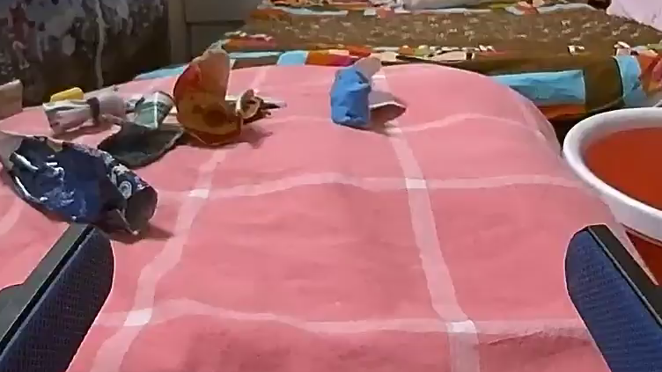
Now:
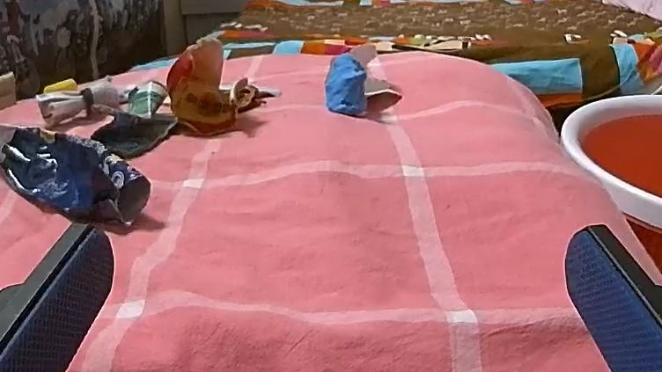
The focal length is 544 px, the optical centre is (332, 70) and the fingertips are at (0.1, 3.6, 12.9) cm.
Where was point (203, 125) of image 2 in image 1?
[209, 135]
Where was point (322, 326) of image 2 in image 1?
[326, 335]
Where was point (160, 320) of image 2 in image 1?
[167, 328]
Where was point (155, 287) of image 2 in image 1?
[162, 295]
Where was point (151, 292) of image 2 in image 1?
[158, 300]
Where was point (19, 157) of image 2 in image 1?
[27, 166]
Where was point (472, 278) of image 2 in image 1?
[472, 290]
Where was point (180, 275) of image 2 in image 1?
[187, 284]
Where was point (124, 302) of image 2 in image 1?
[132, 310]
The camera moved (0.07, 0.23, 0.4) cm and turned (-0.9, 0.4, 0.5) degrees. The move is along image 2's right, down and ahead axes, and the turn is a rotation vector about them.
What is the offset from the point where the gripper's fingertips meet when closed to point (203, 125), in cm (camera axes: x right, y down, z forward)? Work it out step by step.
In image 1: (209, 135)
Lens distortion: small
Without the rotation = (209, 135) rotated by (0.9, -0.4, -0.5) degrees = (206, 128)
Parallax in x = 206 - 203 = 3 px, too small to triangulate
Depth: about 32.9 cm
Right of the camera: about -8.0 cm
Down from the camera: about 3.4 cm
From the fingertips = (right, down, depth) - fingertips = (-8.0, 3.4, 32.9) - (0.1, 3.6, 12.9) = (-8.1, -0.2, 20.0) cm
If I closed now, would that point be between the fingertips? no
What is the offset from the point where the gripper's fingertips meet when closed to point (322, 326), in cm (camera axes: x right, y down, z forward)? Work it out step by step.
In image 1: (326, 335)
Lens distortion: too large to triangulate
Depth: about 14.5 cm
Right of the camera: about -0.3 cm
Down from the camera: about 7.4 cm
From the fingertips = (right, down, depth) - fingertips = (-0.3, 7.4, 14.5) - (0.1, 3.6, 12.9) = (-0.4, 3.8, 1.6) cm
If I closed now, would that point be between the fingertips? no
